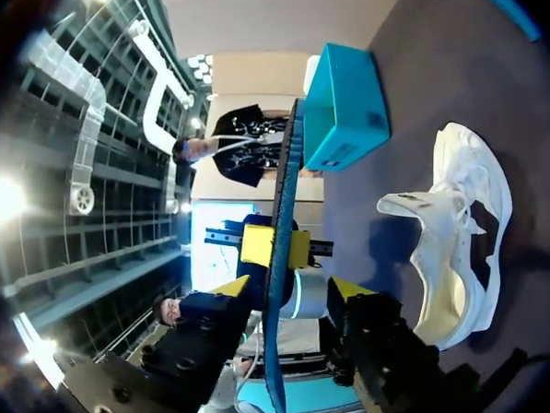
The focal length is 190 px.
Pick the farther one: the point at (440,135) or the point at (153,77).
point at (153,77)

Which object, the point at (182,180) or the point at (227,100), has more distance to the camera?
point at (182,180)

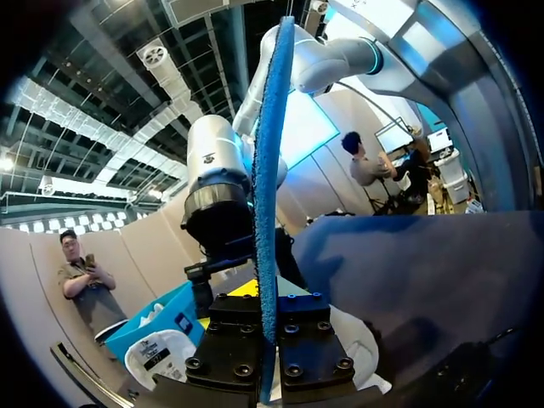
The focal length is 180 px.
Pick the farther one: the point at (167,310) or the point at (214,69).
point at (214,69)

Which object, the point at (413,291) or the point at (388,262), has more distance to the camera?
point at (388,262)

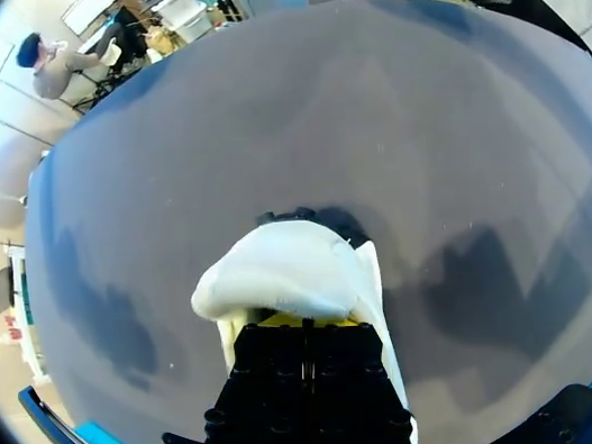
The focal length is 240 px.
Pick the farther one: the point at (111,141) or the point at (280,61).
point at (111,141)

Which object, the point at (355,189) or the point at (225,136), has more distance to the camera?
point at (225,136)

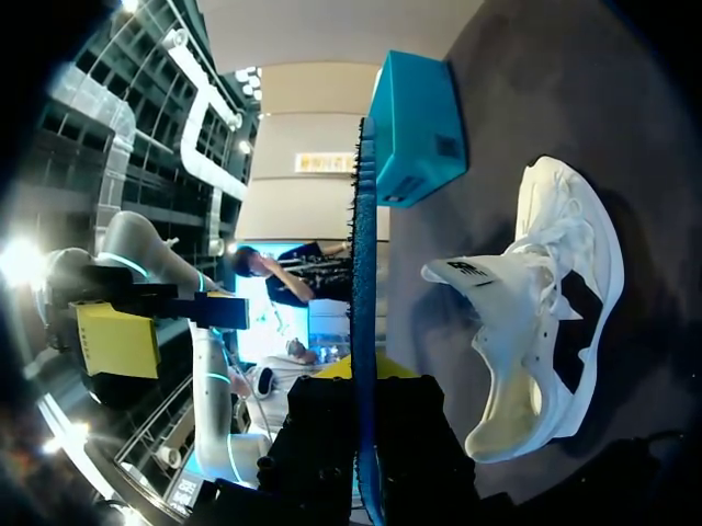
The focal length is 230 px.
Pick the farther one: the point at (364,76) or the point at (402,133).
point at (364,76)

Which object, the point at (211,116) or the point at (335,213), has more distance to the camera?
point at (211,116)

